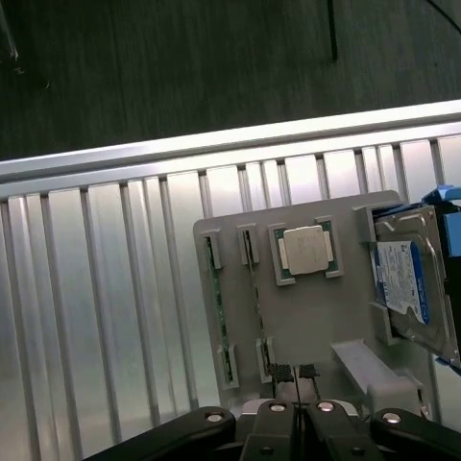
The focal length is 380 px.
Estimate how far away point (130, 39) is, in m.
1.223
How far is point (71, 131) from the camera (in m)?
1.195
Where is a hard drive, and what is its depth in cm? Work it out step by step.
Position in the image: (424, 254)
Edges: (420, 204), (438, 356)
Span in the image = sqrt((438 - 420)^2 + (356 - 204)^2) = 153 px
Actual span: about 10.3 cm
Depth = focal length * actual span / span in the image = 380 * 10.3 / 153 = 25.6 cm
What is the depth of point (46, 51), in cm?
121.3
